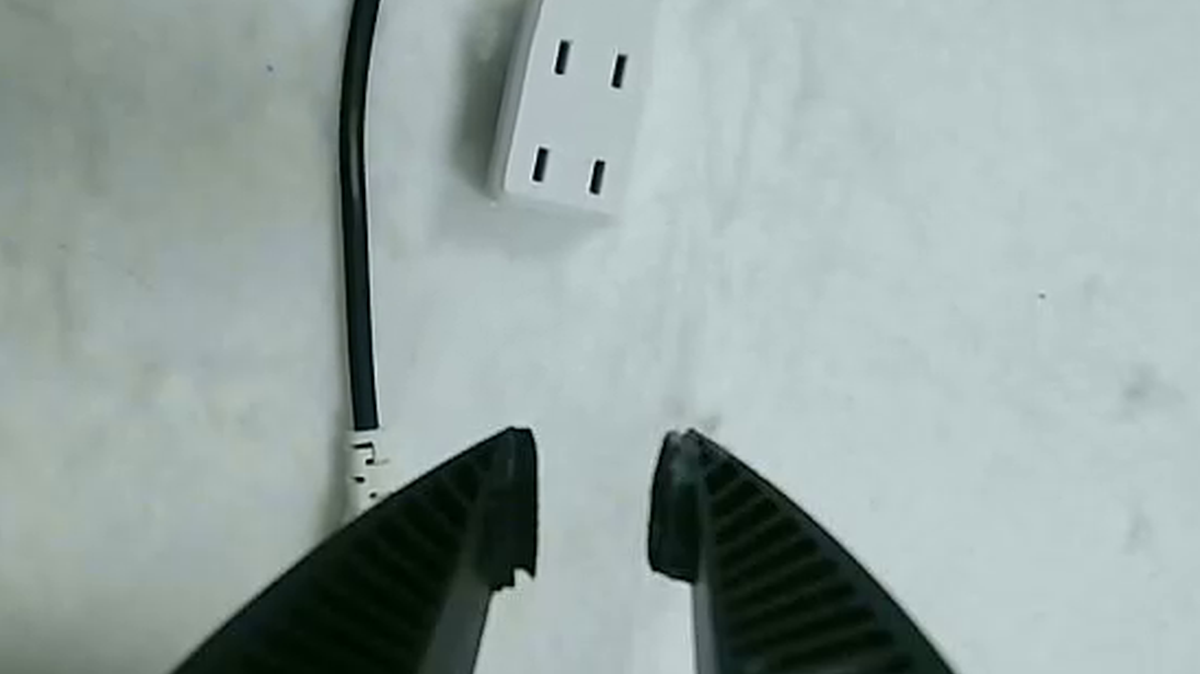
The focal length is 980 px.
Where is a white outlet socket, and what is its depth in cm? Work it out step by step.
Position in the image: (570, 86)
Endpoints: (509, 77), (644, 104)
Size in the image = √((644 - 509)² + (104 - 77)²) = 138 px
Physical size ≈ 2.8 cm
Depth = focal length × physical size / size in the image = 980 × 2.8 / 138 = 19.9 cm
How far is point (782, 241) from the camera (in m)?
0.229
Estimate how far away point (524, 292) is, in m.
0.221
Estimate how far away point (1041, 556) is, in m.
0.248
